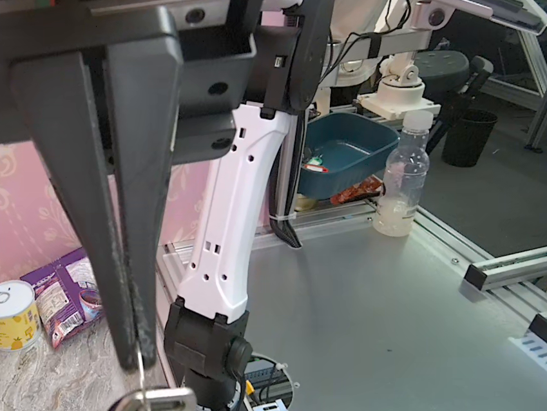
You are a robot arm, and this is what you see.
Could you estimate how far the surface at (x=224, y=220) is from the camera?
Roughly 42.0 cm

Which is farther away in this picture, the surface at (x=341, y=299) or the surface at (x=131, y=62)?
The surface at (x=341, y=299)

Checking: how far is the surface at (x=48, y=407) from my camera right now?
Roughly 47.1 cm

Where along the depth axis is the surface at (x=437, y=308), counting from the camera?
Roughly 73.6 cm

